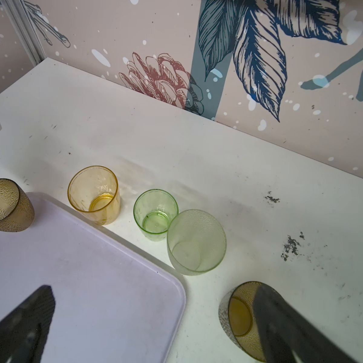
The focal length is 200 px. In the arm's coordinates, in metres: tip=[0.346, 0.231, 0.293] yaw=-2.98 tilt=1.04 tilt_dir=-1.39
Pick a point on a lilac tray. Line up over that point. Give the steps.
Lilac tray: pixel (84, 283)
Spot straight below the gripper: (158, 311)
Gap right in the picture ≈ -0.125 m
Gap up in the picture ≈ 0.040 m
Picture right, in the arm's axes = (cos(yaw), sin(yaw)) = (cos(-2.98), sin(-2.98)) = (-0.987, -0.161)
Picture up, in the arm's axes = (-sin(yaw), cos(yaw)) = (0.161, -0.987)
Move = gap right × picture right + gap up × picture up = -0.125 × (-0.987, -0.161) + 0.040 × (0.161, -0.987) = (0.130, -0.019) m
Goal = tip + move = (0.346, 0.231) + (0.130, -0.019) = (0.476, 0.212) m
Distance to move = √(0.130² + (-0.019)²) = 0.131 m
Lined up to begin with (within 0.02 m)? 0.131 ≥ 0.02, so no
